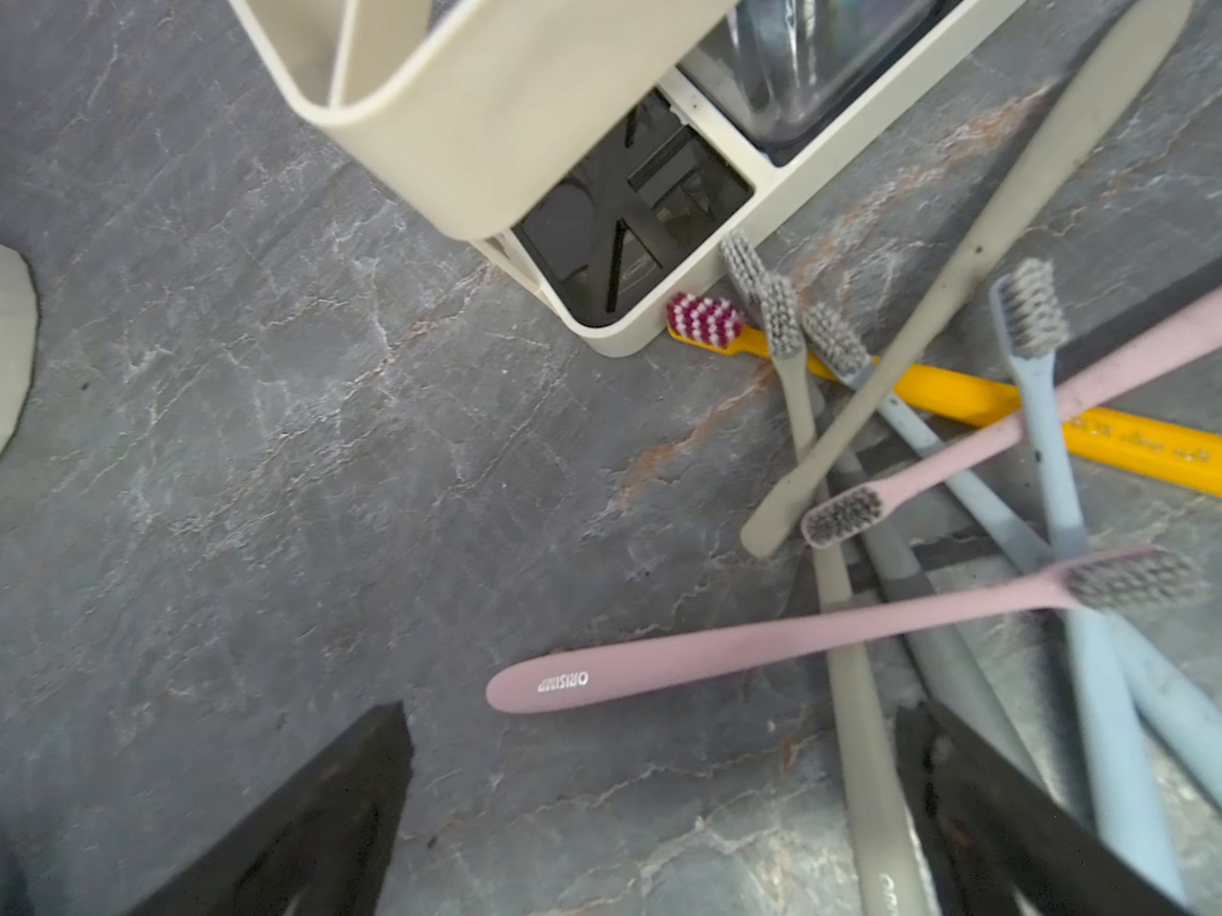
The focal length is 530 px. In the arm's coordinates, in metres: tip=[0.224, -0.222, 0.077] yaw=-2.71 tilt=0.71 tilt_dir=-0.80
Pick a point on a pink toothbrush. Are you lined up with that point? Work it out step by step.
Pink toothbrush: pixel (1122, 578)
Going straight down, the gripper lands at: (704, 660)
Gap right in the image: about 0.092 m
Gap up in the image: about 0.025 m
Image right, in the arm's axes = (cos(yaw), sin(yaw)) = (cos(-2.71), sin(-2.71)) = (-0.908, -0.418)
Image up, in the arm's axes = (-sin(yaw), cos(yaw)) = (0.418, -0.908)
Move = gap right * image right + gap up * image up = 0.092 * (-0.908, -0.418) + 0.025 * (0.418, -0.908) = (-0.073, -0.061) m
New position = tip + move = (0.224, -0.222) + (-0.073, -0.061) = (0.151, -0.283) m
Distance to move = sqrt((-0.073)^2 + (-0.061)^2) = 0.095 m
Lined up (within 0.02 m)? 0.095 >= 0.02, so no
